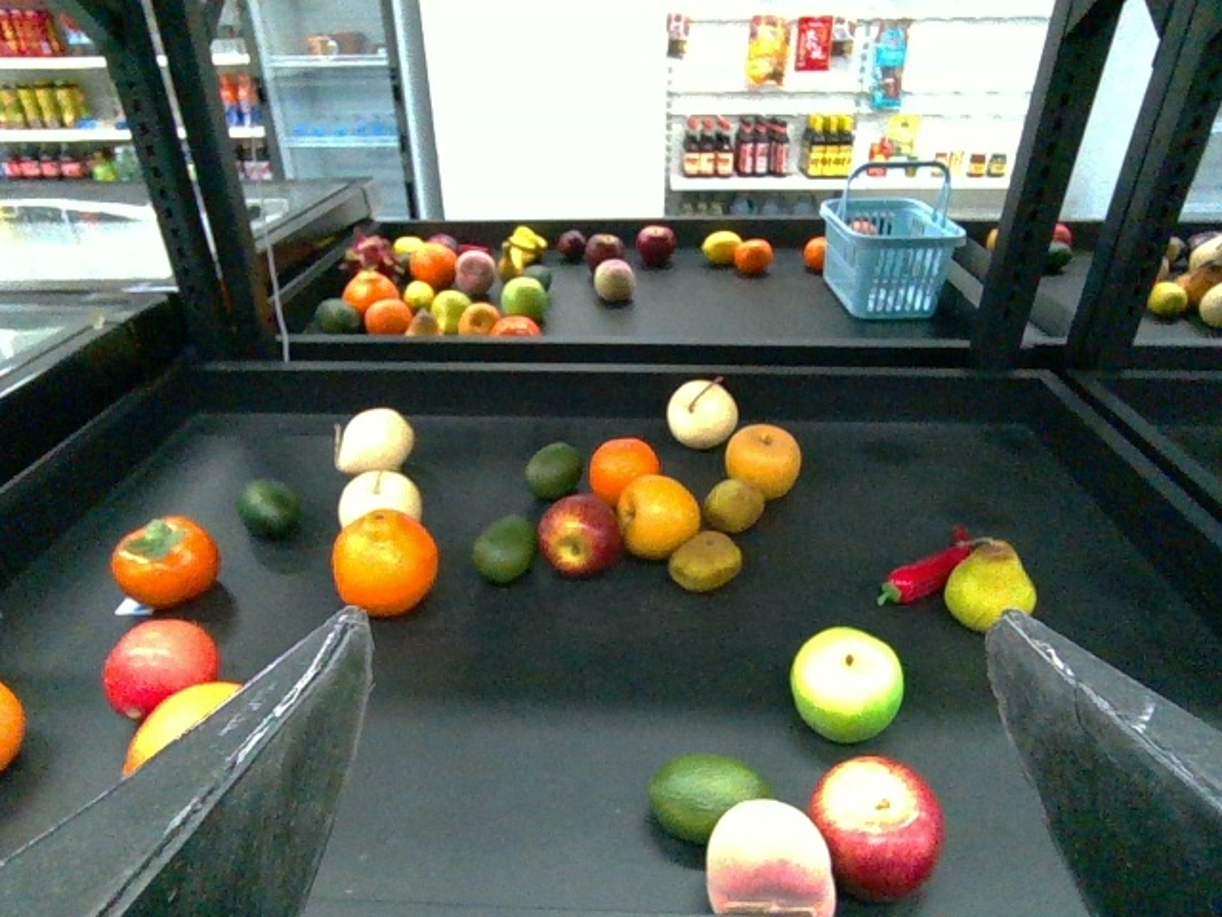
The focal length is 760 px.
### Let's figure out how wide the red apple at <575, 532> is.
around 8.0 cm

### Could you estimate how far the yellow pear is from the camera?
around 65.7 cm

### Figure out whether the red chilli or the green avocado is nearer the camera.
the green avocado

